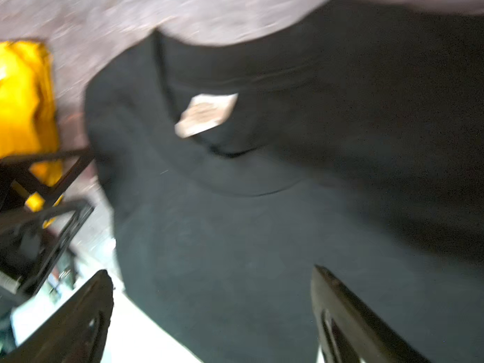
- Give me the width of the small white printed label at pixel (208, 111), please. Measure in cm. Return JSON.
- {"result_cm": 2.5}
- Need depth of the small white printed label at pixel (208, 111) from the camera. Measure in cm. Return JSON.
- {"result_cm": 17.3}
